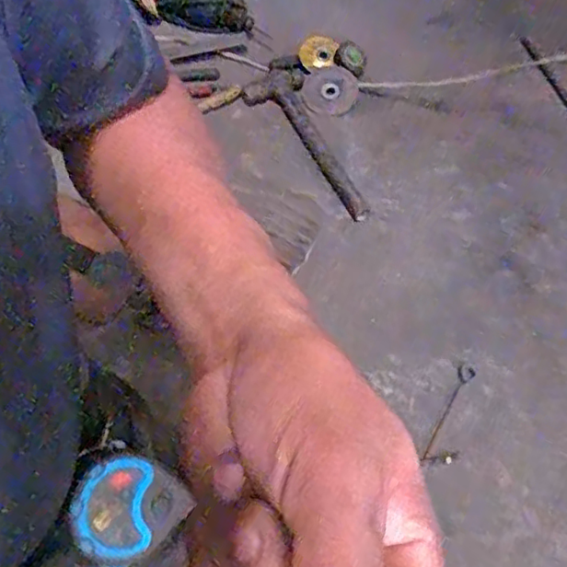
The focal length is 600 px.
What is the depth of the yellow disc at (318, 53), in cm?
104.3
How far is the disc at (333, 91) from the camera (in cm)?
101.5
